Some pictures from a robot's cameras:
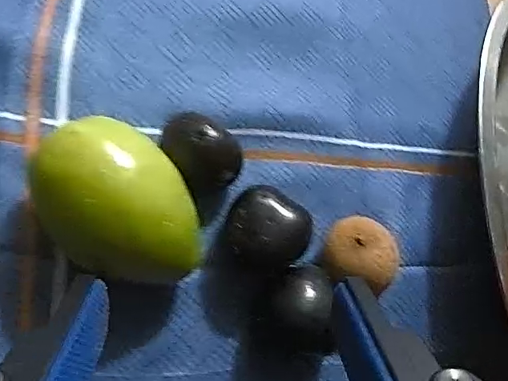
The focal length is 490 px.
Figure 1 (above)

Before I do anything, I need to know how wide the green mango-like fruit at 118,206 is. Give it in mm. Approximately 38 mm.
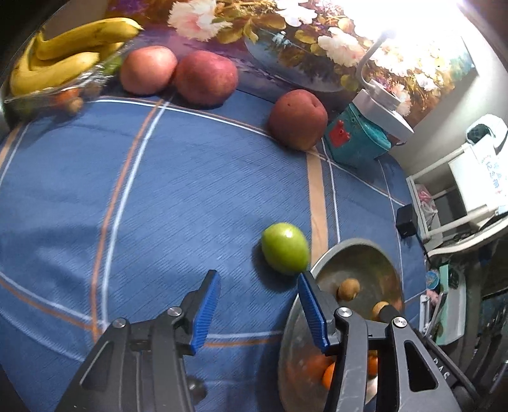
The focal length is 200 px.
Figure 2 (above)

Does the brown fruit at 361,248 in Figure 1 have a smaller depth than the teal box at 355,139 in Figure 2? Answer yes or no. Yes.
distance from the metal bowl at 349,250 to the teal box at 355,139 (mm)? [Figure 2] Approximately 165 mm.
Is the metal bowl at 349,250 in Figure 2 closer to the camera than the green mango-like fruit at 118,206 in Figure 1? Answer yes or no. No.
